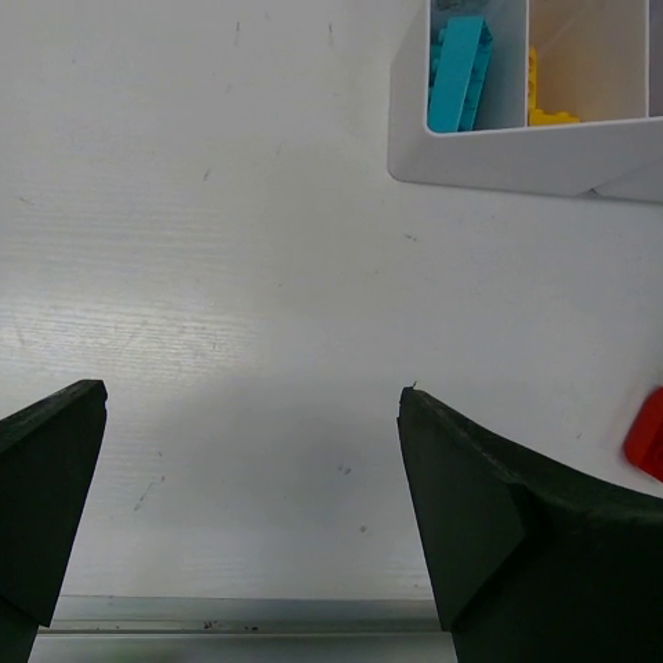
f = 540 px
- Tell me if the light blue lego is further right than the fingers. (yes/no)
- Yes.
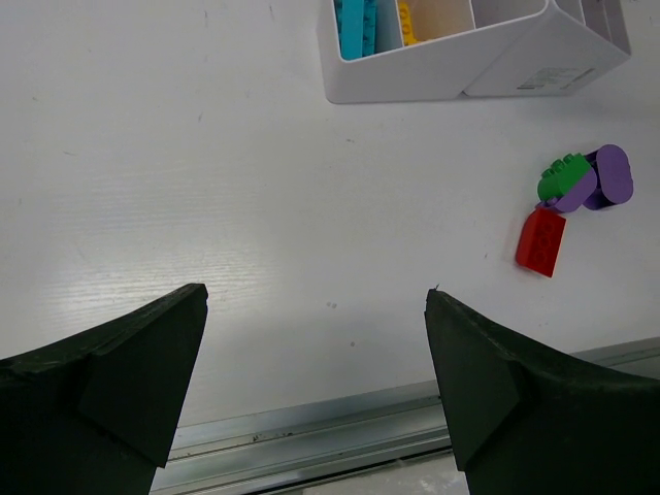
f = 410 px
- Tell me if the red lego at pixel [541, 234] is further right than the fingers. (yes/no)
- Yes.
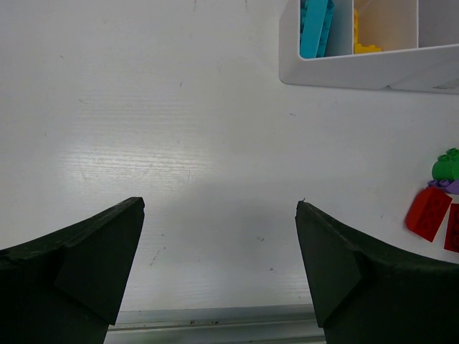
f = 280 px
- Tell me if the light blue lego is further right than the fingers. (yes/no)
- Yes.
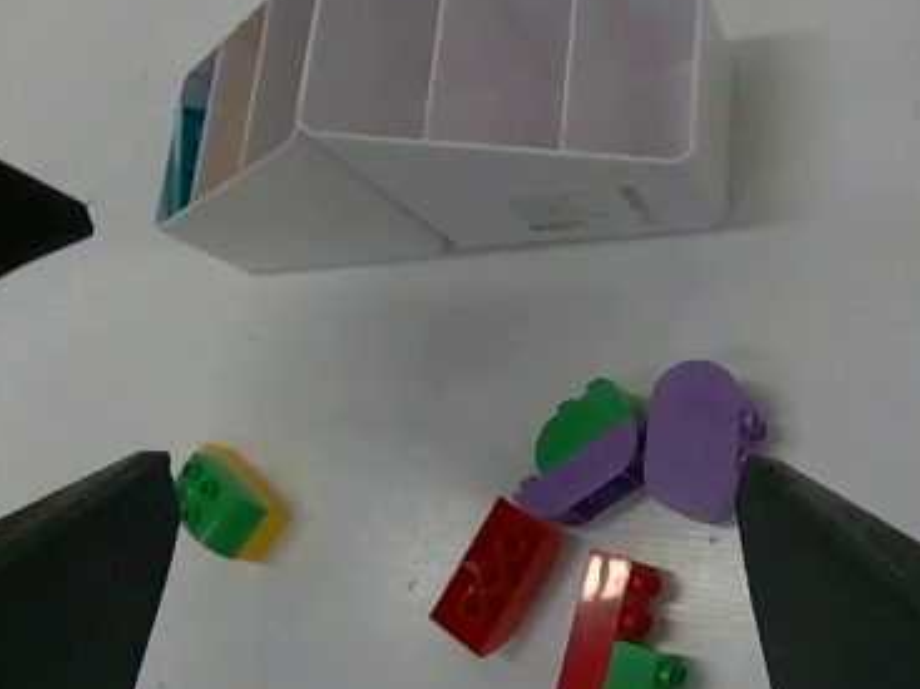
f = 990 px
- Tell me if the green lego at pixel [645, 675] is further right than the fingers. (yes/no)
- Yes.
